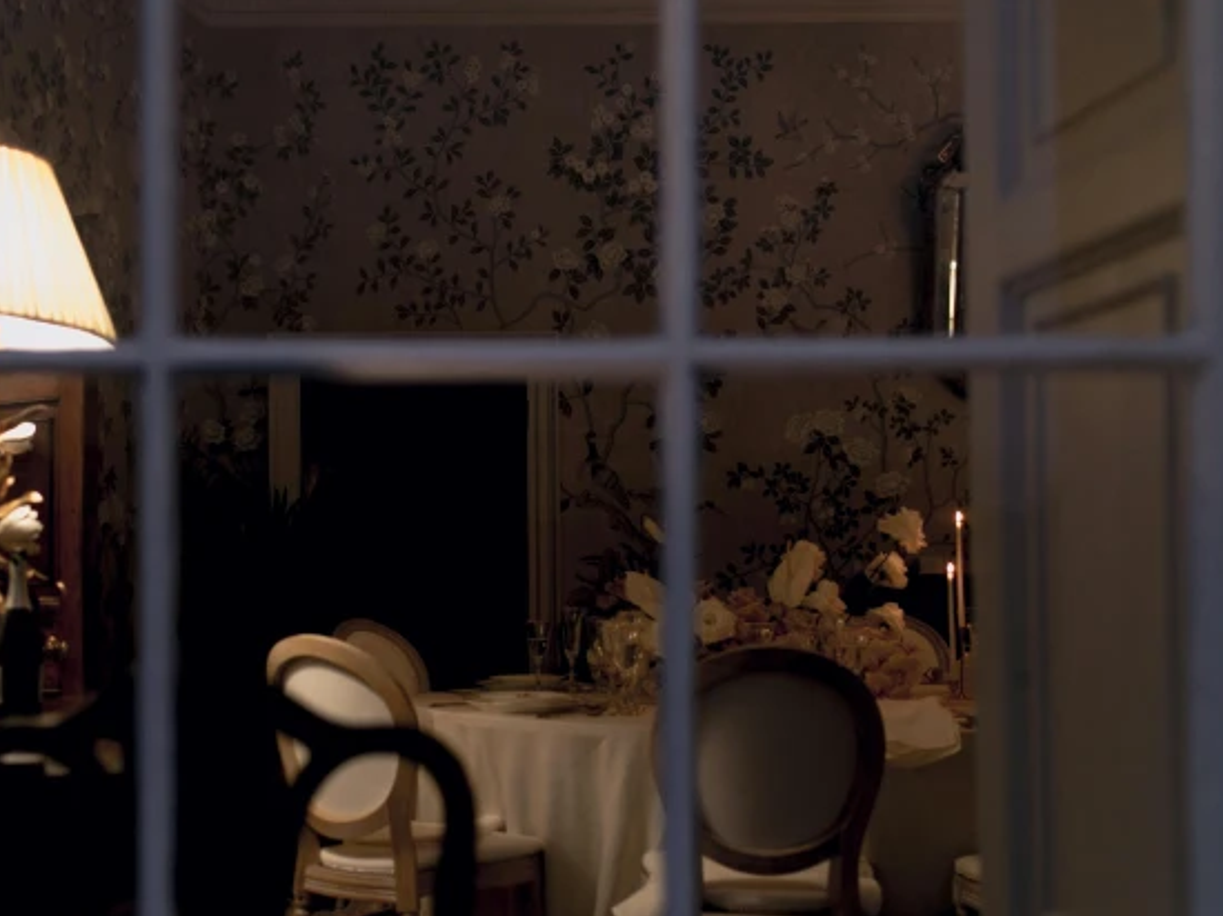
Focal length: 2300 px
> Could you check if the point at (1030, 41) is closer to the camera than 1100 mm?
No
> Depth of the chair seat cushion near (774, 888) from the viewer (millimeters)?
About 4549 mm.
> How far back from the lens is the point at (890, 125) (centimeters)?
About 687.9 cm from the camera.
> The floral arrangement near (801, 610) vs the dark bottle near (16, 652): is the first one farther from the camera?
Yes
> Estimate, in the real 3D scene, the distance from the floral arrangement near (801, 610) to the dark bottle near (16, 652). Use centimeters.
Roughly 194.4 cm in a straight line.
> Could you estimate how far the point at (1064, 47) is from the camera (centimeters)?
Somewhere near 261.4 cm.
